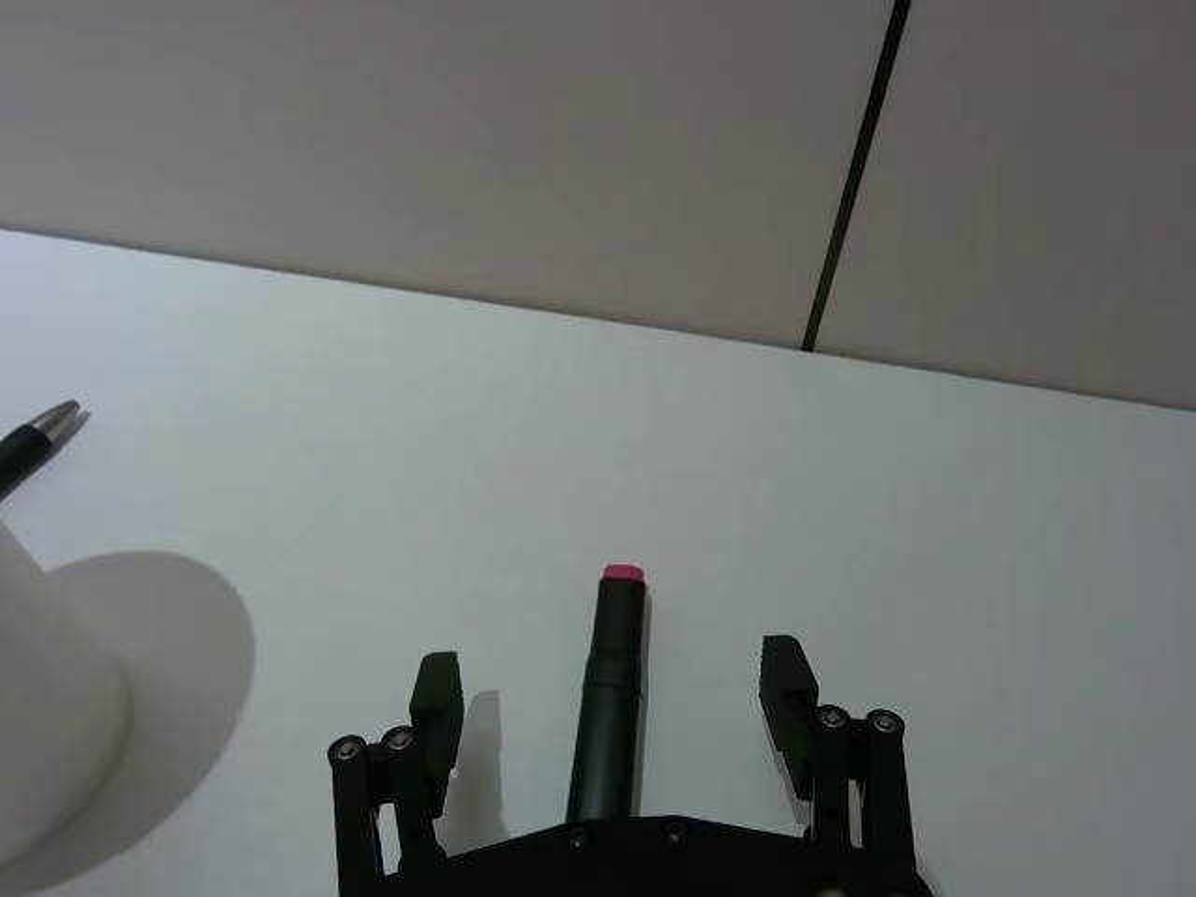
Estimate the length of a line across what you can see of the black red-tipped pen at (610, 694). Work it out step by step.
Real size ≈ 1.7 cm
Edge pixels: (581, 691), (644, 699)
Size in pixels = √((644 - 581)² + (699 - 691)²) = 64 px
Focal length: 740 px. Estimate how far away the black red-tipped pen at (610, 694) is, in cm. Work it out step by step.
Distance from the camera = focal length × real size / size in pixels = 740 × 1.7 / 64 = 19.7 cm
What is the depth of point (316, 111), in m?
0.262
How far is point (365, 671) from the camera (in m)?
0.217
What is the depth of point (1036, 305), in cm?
24.4
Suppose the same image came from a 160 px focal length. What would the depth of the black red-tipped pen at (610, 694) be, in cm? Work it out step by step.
Distance from the camera = focal length × real size / size in pixels = 160 × 1.7 / 64 = 4.2 cm
